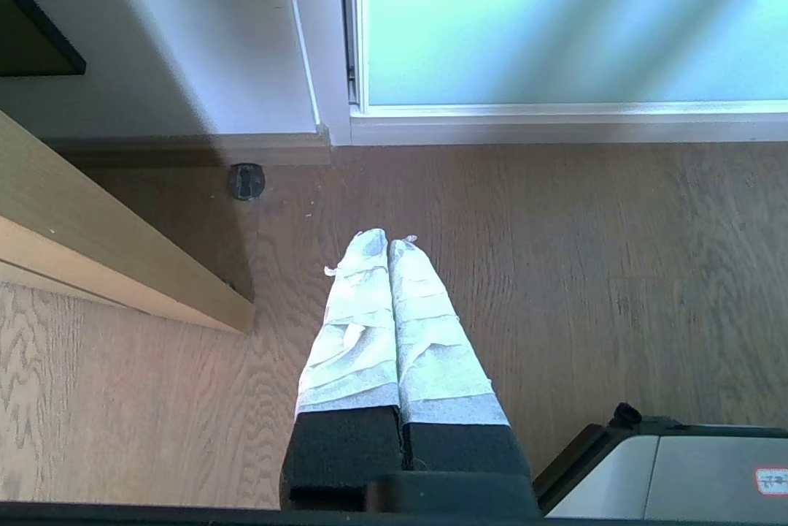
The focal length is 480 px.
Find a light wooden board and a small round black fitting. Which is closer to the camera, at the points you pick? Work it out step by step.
Light wooden board: at (17, 212), depth ≈ 23.2 cm
Small round black fitting: at (246, 180), depth ≈ 76.3 cm
Comparison: 23.2 < 76.3
Closer: light wooden board
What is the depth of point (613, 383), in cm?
66.5
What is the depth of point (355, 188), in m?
0.758
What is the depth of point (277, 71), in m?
0.575
